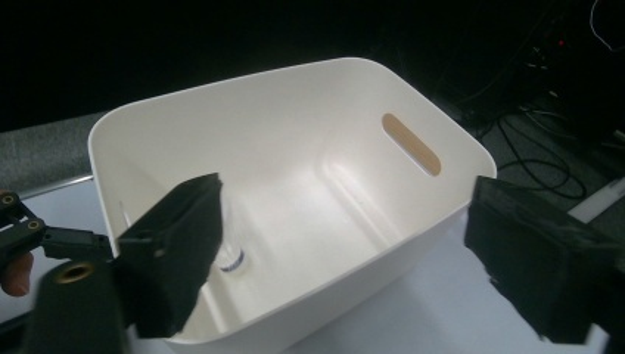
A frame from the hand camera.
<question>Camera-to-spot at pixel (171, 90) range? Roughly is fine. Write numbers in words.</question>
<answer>One hundred nineteen centimetres.</answer>
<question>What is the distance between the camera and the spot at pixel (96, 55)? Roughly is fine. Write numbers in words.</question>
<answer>Ninety-nine centimetres.</answer>
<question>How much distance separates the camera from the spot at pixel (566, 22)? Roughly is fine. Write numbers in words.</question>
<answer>One hundred forty-eight centimetres.</answer>
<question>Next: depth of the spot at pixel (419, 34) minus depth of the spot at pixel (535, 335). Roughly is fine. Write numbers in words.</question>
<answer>One hundred three centimetres.</answer>
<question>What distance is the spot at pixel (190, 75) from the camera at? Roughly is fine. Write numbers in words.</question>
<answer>One hundred eighteen centimetres.</answer>
